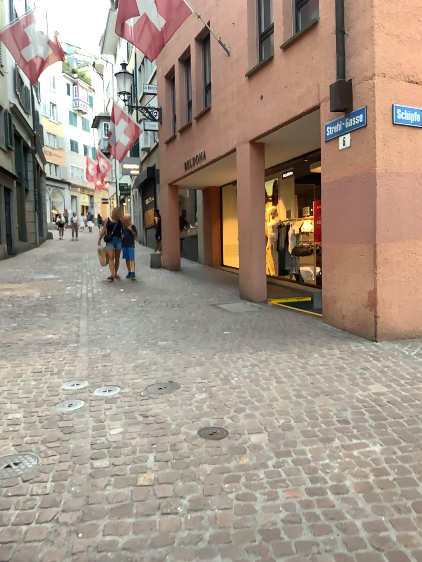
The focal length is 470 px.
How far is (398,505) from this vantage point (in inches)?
83.7

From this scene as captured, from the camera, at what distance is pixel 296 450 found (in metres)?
2.67

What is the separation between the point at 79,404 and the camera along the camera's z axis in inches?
135

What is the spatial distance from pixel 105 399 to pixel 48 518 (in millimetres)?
1422

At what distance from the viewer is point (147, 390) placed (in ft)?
12.2

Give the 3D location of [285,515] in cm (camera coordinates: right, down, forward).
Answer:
(33, 106, 207)

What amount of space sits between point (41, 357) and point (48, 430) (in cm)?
163

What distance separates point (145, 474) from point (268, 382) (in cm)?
161

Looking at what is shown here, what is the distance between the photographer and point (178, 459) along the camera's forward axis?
262cm

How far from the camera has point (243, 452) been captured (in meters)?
2.67

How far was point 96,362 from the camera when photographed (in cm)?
443

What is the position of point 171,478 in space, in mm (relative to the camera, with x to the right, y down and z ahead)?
(-198, 1042, 2414)

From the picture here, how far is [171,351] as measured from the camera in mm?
4824

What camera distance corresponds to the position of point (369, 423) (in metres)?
2.99

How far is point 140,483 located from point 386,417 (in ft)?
5.45

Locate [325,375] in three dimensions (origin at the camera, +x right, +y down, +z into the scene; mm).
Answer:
(968, 846, 3969)
